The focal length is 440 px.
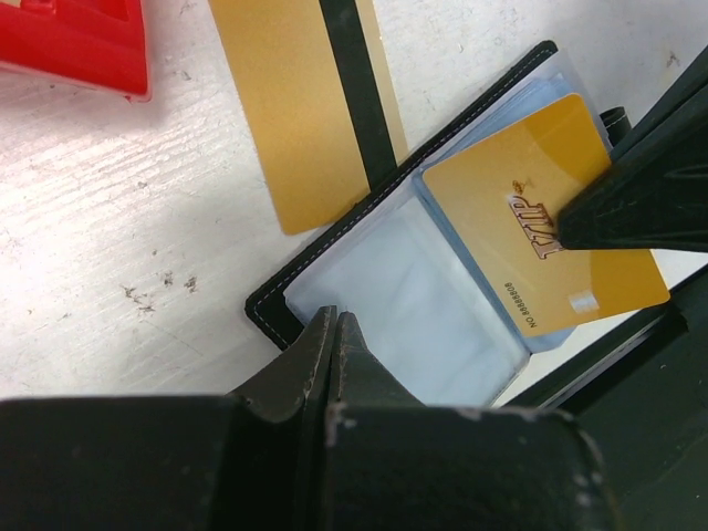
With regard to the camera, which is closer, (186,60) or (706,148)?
(706,148)

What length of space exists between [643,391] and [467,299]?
0.132 meters

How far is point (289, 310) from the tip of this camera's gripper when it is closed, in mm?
18

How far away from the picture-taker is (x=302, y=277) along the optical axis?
154 mm

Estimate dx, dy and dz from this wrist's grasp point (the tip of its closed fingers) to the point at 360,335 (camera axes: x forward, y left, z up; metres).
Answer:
(-0.032, -0.007, 0.000)

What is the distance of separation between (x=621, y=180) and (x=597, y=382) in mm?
137

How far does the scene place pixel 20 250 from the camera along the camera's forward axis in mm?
127

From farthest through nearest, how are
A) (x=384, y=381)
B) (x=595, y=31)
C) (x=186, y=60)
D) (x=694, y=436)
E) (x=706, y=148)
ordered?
(x=694, y=436) > (x=595, y=31) > (x=186, y=60) > (x=706, y=148) > (x=384, y=381)

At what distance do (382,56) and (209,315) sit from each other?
10.9 cm

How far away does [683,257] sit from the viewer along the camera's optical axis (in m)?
0.221

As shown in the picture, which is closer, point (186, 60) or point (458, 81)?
point (186, 60)

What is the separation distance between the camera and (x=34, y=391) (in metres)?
0.134

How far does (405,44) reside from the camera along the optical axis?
15.5 cm

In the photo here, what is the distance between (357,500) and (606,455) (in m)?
0.250

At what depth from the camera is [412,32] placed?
155 mm

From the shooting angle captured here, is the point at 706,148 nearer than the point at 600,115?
Yes

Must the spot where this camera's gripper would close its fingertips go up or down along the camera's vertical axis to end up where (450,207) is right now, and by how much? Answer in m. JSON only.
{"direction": "up", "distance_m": 0.040}

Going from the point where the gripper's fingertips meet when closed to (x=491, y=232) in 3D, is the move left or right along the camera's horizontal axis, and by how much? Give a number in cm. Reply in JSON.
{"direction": "right", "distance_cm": 5.6}

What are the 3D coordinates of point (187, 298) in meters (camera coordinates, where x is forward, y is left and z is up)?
(0.145, 0.055, -0.009)

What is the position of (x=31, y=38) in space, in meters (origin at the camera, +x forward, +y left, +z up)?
(0.079, 0.059, 0.042)

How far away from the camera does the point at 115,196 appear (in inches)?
5.23

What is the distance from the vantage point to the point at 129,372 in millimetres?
143

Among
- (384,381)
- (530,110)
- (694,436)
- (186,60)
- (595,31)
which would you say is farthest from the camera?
(694,436)

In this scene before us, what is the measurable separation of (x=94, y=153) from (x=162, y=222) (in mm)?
28

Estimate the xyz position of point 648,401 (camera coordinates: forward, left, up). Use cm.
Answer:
(23.0, -15.9, -7.0)

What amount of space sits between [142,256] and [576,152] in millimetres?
140

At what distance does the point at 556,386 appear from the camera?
212 mm
